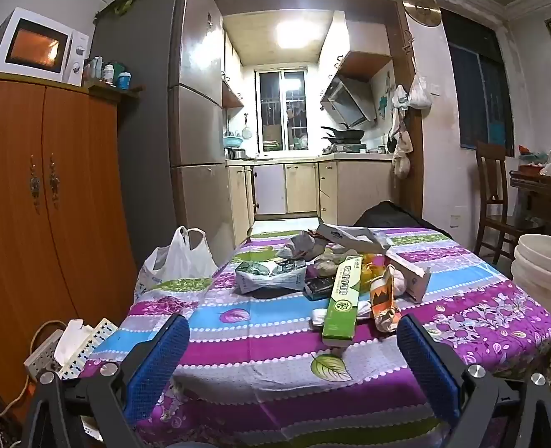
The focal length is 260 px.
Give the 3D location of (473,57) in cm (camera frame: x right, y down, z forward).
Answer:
(167.2, -151.6, 136.8)

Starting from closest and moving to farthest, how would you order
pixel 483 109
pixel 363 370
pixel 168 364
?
pixel 168 364 < pixel 363 370 < pixel 483 109

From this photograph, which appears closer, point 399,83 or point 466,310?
point 466,310

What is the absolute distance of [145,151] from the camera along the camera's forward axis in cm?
95.2

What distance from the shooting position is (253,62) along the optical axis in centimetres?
327.9

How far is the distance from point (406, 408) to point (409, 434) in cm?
7.3

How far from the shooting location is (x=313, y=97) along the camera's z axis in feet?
11.68

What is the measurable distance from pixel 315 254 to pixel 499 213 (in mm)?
2029

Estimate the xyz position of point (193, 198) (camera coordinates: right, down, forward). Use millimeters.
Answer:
(-356, -115, 1078)

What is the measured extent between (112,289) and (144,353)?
92.3cm

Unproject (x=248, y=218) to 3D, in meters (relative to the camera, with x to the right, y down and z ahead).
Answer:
(-0.288, -0.054, 2.739)

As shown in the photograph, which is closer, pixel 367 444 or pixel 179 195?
pixel 367 444

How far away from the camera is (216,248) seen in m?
1.34

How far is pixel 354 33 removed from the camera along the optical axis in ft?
5.20

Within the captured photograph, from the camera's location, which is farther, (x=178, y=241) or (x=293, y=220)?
(x=293, y=220)

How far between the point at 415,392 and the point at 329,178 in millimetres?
2125

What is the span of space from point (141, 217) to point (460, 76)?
2.38 metres

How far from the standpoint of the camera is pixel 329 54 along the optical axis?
2408mm

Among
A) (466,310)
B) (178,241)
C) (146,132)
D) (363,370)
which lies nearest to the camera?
(363,370)

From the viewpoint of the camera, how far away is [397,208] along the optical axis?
1677mm

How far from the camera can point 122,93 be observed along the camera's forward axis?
0.81 m

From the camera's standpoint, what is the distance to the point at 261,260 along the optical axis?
0.56 metres

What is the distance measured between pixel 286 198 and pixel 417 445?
127.97 inches
